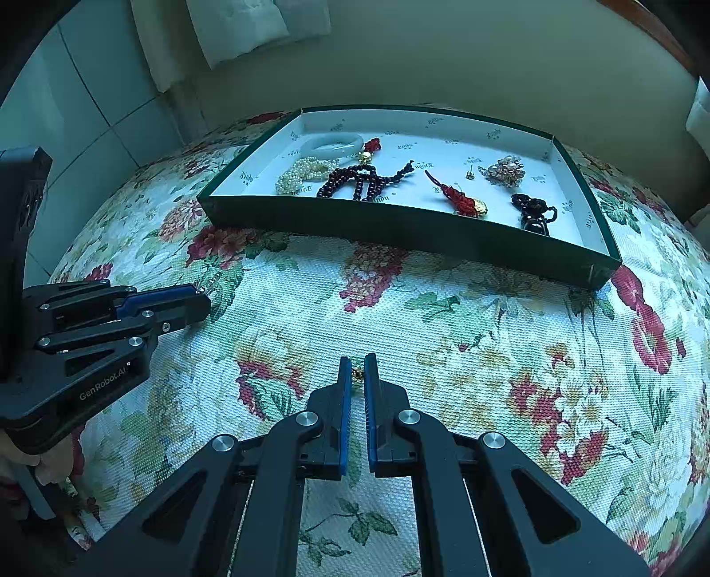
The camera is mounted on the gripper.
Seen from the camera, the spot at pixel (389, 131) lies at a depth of 29.0 cm.
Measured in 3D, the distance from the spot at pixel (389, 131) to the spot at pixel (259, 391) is 31.3 cm.
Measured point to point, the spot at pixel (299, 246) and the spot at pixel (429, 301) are 9.9 cm apart.
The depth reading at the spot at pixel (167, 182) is 31.4 cm.
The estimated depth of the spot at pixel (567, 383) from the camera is 11.5 cm.
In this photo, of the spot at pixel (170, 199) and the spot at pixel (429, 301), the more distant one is the spot at pixel (170, 199).
